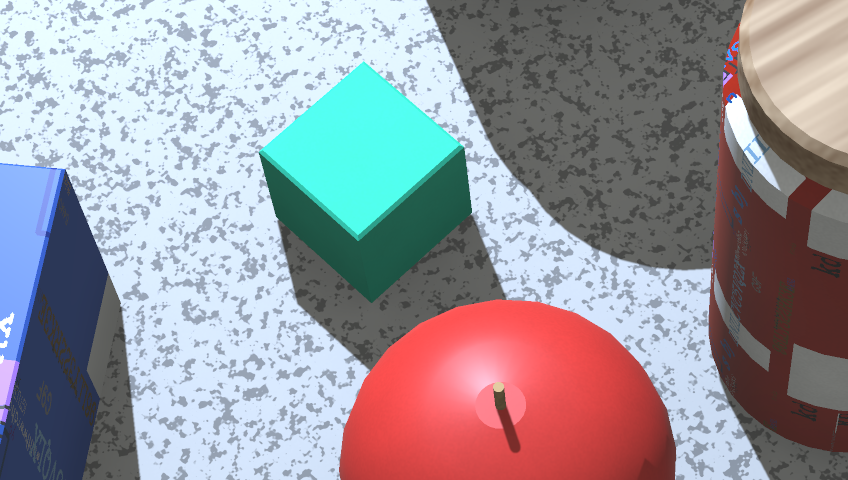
In this image, the depth of the cube at column 367, row 181 is roughly 25.2 in.
In camera coordinates, the point at column 510, row 348 has a depth of 22.8 in.
In camera coordinates, the point at column 724, row 190 has a depth of 22.3 in.
In terms of distance to the camera, between the point at column 766, row 212 and the point at column 141, row 66 the larger belongs to the point at column 141, row 66.
The image puts the point at column 437, row 175 at a depth of 25.3 in.
The 3D distance between the cube at column 367, row 181 and the point at column 766, row 212 comes to 5.2 in.
